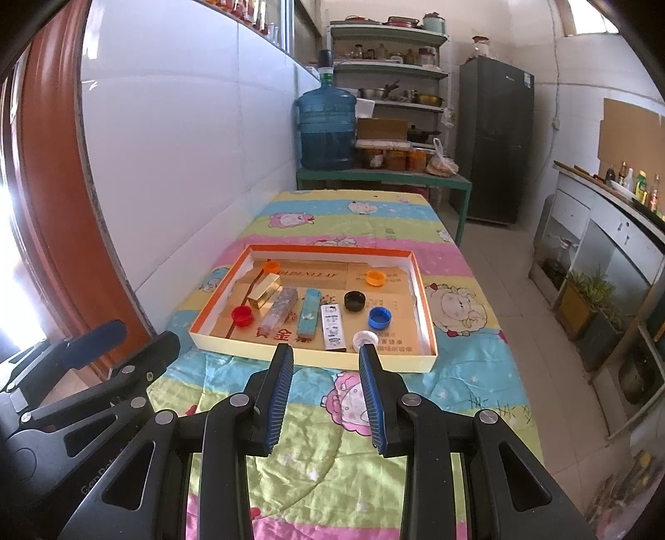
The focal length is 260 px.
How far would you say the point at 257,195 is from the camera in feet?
2.257

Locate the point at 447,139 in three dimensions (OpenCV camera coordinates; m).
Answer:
(0.986, -1.202, 1.731)

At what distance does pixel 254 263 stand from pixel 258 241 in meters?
0.089

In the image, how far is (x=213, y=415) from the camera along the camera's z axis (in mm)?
67

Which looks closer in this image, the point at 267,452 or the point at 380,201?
the point at 267,452

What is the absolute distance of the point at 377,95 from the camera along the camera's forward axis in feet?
5.391

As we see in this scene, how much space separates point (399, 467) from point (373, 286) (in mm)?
270

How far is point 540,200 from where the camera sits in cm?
155.7

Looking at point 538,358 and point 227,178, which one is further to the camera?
point 538,358

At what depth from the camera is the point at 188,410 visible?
0.760 ft

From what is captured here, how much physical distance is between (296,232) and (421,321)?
1.184ft

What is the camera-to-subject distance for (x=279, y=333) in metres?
0.329

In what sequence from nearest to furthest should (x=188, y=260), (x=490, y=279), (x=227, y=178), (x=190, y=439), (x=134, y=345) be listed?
(x=190, y=439), (x=134, y=345), (x=188, y=260), (x=227, y=178), (x=490, y=279)

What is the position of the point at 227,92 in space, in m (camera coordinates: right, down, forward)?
(-0.231, -0.432, 0.428)

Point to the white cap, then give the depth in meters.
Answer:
(365, 335), 0.314 meters

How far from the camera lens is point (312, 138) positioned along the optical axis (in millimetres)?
1031

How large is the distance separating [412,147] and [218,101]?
94.3cm

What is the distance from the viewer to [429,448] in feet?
0.179
